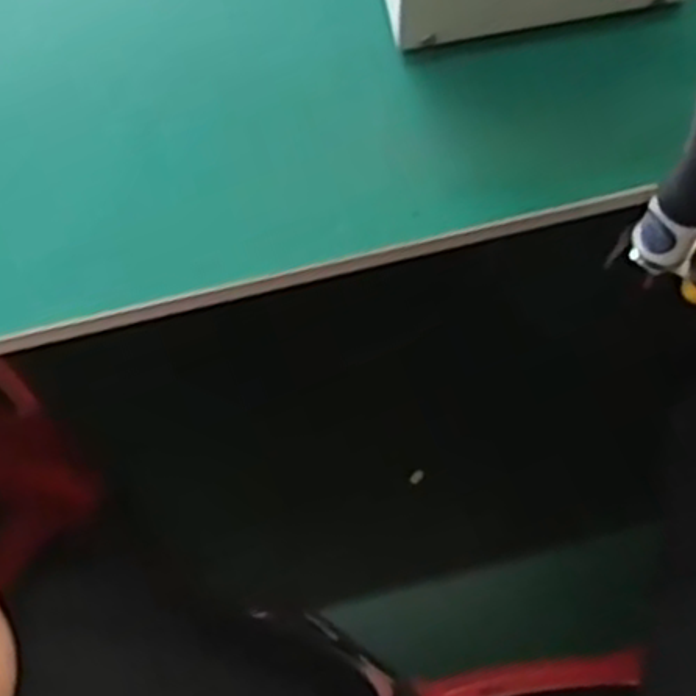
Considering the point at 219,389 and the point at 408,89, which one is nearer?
the point at 408,89

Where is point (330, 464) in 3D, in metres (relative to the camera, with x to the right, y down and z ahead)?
(-0.020, 0.133, 1.190)

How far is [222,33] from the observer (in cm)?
54.7

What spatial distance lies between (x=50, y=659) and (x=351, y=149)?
33.5cm

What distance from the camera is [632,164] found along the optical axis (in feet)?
1.84

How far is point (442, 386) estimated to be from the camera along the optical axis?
1124 millimetres

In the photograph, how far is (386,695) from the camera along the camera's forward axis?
99.5 cm

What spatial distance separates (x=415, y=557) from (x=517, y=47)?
761 millimetres

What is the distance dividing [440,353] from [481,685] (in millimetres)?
338

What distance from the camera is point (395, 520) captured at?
1192 millimetres

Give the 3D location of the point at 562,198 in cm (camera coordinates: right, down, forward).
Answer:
(11.9, -8.3, 56.6)

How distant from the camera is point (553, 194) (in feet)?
1.86

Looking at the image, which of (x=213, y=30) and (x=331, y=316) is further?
(x=331, y=316)

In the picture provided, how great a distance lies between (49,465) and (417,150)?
0.71 m

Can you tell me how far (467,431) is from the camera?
44.46 inches

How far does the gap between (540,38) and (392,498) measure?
73.9 centimetres

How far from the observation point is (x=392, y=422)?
1.18 m

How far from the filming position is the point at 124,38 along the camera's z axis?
54.8 centimetres

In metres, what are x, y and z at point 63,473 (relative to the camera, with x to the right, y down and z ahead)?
(-0.307, 0.134, 1.123)

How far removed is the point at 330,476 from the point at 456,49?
0.73 meters
